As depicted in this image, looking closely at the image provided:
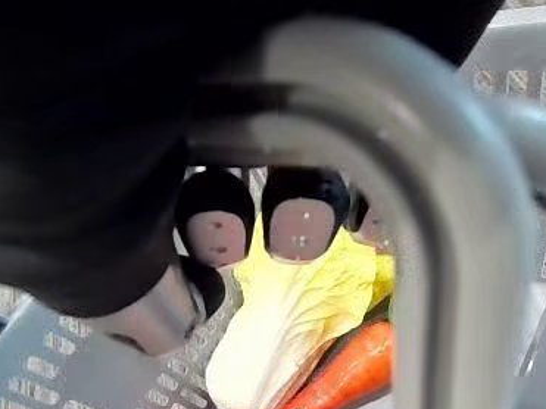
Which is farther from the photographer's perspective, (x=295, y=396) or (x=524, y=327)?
(x=295, y=396)

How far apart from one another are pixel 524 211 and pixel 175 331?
0.231ft

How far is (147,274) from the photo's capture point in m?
0.074

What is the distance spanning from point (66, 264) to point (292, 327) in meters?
0.273

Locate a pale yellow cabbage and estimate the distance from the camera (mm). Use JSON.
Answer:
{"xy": [296, 324], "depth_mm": 318}

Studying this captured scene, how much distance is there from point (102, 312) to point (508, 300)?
6.3 centimetres

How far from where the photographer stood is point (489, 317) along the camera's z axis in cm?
5.2

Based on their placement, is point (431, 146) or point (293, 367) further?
point (293, 367)

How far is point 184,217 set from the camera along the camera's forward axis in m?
0.092

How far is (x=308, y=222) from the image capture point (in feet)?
0.319

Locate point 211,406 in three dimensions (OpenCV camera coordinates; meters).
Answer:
(-0.049, 0.165, 0.339)

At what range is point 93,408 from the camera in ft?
0.829

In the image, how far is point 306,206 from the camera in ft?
0.307

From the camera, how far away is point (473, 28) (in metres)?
0.067

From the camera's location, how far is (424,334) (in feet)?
0.181

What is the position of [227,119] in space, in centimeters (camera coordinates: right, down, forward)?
(-0.6, -1.1, 6.1)

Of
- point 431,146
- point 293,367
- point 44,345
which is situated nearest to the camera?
point 431,146
